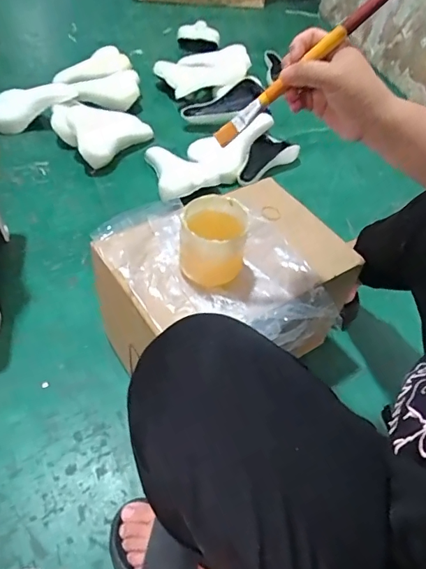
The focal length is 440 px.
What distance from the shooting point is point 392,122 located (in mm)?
432

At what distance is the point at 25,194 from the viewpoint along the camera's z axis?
109.1 cm

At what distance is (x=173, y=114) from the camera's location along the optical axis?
1503 mm

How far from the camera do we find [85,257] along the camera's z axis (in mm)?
991

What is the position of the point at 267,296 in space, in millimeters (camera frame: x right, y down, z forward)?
(79, 17, 648)

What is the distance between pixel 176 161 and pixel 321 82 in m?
0.778

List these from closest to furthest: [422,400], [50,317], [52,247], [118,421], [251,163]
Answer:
[422,400] → [118,421] → [50,317] → [52,247] → [251,163]

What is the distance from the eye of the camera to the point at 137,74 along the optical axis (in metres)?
1.485

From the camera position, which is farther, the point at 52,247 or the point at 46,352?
the point at 52,247

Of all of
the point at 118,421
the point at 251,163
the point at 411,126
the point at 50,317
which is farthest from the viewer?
the point at 251,163

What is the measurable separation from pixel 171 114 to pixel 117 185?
46.4 centimetres

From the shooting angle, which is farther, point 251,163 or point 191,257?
point 251,163

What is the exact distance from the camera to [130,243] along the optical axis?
0.638 m

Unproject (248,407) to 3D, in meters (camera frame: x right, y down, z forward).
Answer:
(0.028, 0.095, 0.344)

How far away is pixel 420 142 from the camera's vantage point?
433 millimetres

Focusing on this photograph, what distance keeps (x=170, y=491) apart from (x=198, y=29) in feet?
6.268

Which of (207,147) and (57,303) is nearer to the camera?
(57,303)

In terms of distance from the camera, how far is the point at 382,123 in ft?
1.414

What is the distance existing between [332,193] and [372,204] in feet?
0.381

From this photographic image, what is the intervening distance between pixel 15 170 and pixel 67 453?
0.768 m

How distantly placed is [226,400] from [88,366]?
525mm

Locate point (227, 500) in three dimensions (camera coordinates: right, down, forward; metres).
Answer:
(0.010, 0.151, 0.311)

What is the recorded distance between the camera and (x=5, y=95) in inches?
49.18
